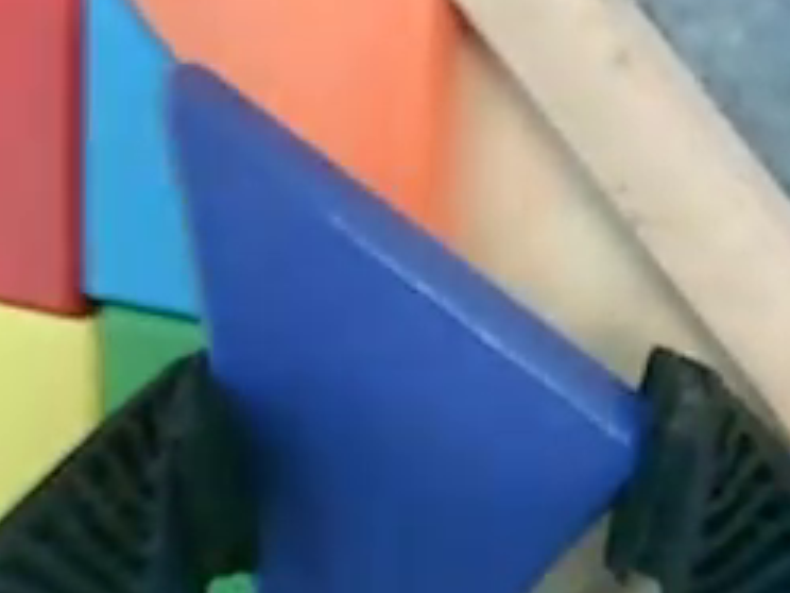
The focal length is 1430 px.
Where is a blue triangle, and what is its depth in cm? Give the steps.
Pixel: (364, 333)
Opposite edges: (249, 439), (603, 369)
Size in the image = √((603 − 249)² + (439 − 369)²) = 361 px
Real size ≈ 3.1 cm
Depth = focal length × real size ÷ size in the image = 1430 × 3.1 ÷ 361 = 12.3 cm
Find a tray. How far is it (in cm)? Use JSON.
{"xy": [699, 221], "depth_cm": 12.0}
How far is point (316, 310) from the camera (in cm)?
11.6
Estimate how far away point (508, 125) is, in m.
0.132
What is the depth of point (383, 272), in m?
0.113
